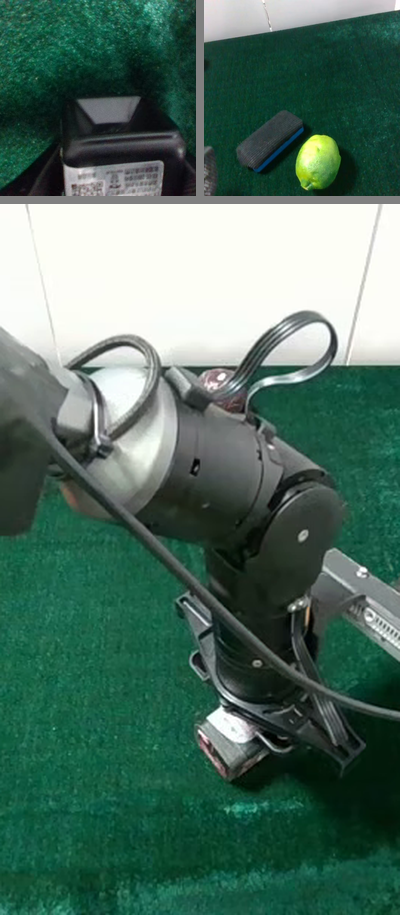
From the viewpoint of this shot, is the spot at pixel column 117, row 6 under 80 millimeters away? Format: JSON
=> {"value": false}
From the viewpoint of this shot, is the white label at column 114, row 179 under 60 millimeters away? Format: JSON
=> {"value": false}
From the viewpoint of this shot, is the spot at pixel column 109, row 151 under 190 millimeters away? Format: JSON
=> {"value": true}
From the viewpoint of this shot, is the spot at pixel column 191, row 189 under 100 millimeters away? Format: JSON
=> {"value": true}
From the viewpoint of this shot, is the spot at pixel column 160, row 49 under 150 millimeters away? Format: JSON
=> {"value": true}
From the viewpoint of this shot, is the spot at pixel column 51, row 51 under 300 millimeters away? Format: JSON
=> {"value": true}
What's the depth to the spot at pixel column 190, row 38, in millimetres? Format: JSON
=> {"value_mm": 110}
